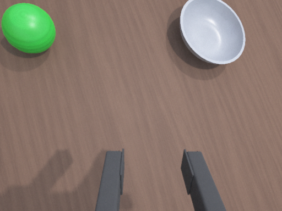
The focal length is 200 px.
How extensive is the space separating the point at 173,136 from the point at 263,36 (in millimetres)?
207

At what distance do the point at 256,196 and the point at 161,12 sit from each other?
240 millimetres

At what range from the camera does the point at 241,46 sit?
0.230 m

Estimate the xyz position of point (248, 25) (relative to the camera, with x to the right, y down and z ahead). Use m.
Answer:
(0.152, -0.114, 0.275)

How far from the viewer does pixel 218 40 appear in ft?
0.811

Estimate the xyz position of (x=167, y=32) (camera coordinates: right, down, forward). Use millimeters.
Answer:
(32, -87, 232)

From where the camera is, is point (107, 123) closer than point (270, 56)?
Yes

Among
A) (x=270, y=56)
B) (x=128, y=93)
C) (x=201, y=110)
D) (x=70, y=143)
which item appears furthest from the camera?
(x=270, y=56)

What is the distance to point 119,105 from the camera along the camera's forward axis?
0.196m

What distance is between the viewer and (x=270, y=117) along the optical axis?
25.1 cm

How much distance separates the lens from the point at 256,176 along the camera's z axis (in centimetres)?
22.5

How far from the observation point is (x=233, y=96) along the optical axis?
9.47 inches

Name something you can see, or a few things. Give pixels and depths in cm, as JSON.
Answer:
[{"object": "bowl", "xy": [212, 31], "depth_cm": 24.8}, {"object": "ball", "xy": [28, 28], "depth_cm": 14.9}]

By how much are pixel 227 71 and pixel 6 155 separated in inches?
9.83

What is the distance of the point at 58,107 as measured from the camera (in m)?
0.179

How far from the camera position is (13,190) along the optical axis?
156 mm

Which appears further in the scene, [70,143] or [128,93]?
[128,93]

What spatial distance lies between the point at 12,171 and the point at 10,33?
11.0 centimetres
